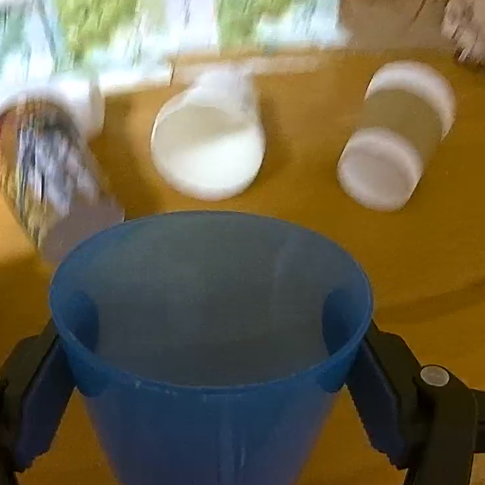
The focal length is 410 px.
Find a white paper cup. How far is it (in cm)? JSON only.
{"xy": [206, 138], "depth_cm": 25.4}
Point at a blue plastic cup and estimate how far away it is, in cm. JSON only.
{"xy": [210, 334], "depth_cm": 12.0}
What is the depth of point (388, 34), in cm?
45.4
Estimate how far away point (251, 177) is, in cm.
26.4
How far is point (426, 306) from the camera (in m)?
0.20
